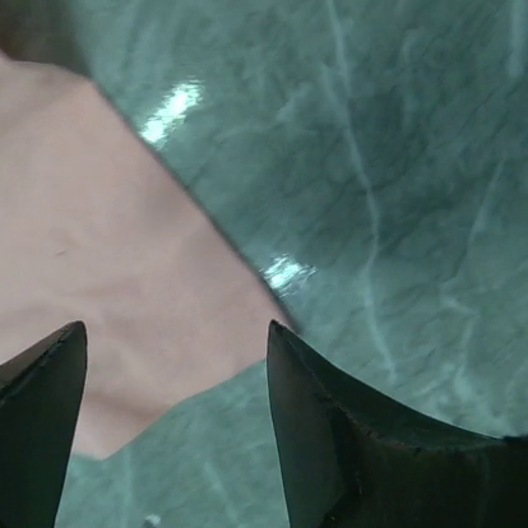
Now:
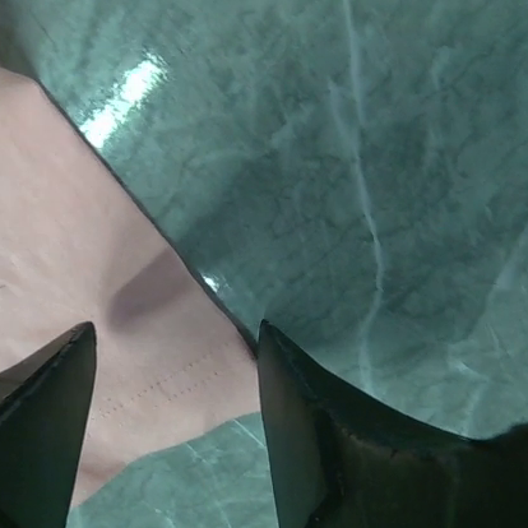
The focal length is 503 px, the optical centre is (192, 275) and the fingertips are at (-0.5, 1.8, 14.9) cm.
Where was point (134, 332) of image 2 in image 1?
[172, 285]
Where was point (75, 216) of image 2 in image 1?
[122, 188]
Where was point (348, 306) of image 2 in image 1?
[351, 253]
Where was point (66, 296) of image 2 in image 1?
[115, 257]
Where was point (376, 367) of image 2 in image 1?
[379, 308]
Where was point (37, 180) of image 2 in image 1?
[92, 160]
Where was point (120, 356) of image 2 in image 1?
[161, 308]
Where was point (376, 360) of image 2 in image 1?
[379, 301]
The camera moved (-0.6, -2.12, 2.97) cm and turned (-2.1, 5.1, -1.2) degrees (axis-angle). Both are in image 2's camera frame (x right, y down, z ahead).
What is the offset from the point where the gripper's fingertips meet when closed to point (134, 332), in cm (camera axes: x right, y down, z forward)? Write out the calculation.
In image 1: (172, 285)
Lens distortion: small
With the camera's turn undone = (172, 285) rotated by (2.1, -5.1, 1.2) degrees = (127, 266)
Shift in y = 266 - 332 = -66 px
Pixels from centre = 266 - 275 = -9 px
Depth = (focal length · move down - pixels from centre · move ahead) / shift = (503 · (-2.12) - (-9) · 2.97) / (-66) = (-1066.36 - (-26.73)) / (-66) = -1039.63 / (-66) = 15.8 cm
Right of the camera = (x - centre x) · depth / focal length = (134 - 192) · 15.8 / 503 = -1.8 cm
Down from the camera = (y - centre y) · depth / focal length = (332 - 275) · 15.8 / 503 = 1.8 cm
From the fingertips = (right, down, depth) - fingertips = (-1.8, 1.8, 15.8) - (-0.5, 1.8, 14.9) = (-1.3, 0.0, 0.9) cm
Between the fingers? maybe
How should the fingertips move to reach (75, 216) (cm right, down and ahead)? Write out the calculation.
In image 1: (122, 188)
Lens distortion: small
With the camera's turn undone = (122, 188) rotated by (2.1, -5.1, 1.2) degrees = (77, 165)
Shift in y = 165 - 216 = -51 px
Pixels from centre = 165 - 275 = -110 px
Depth = (focal length · move down - pixels from centre · move ahead) / shift = (503 · (-2.12) - (-110) · 2.97) / (-51) = (-1066.36 - (-326.7)) / (-51) = -739.66 / (-51) = 14.5 cm
Right of the camera = (x - centre x) · depth / focal length = (75 - 192) · 14.5 / 503 = -3.4 cm
Down from the camera = (y - centre y) · depth / focal length = (216 - 275) · 14.5 / 503 = -1.7 cm
From the fingertips = (right, down, depth) - fingertips = (-3.4, -1.7, 14.5) - (-0.5, 1.8, 14.9) = (-2.9, -3.5, -0.4) cm
Between the fingers? no
